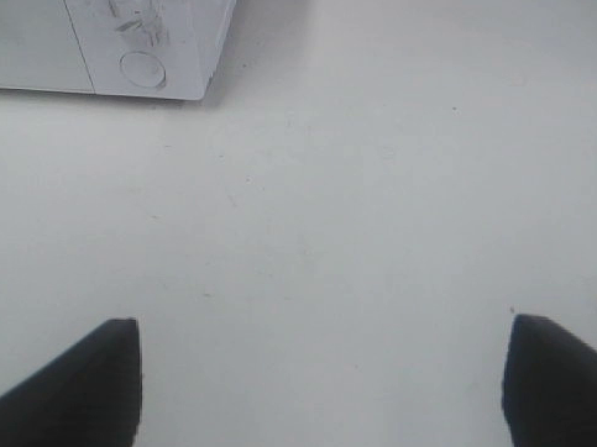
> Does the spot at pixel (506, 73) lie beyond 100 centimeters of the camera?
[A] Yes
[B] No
B
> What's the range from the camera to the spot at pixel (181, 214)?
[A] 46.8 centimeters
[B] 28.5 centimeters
A
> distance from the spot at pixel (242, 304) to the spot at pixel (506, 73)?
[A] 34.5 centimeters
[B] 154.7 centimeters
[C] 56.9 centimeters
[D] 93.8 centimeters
A
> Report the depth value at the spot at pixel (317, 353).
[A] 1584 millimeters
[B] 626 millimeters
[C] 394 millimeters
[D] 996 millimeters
C
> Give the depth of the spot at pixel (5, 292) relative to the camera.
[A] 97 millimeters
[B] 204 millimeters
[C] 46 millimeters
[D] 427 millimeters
D
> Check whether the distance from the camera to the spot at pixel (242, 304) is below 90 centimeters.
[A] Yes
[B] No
A
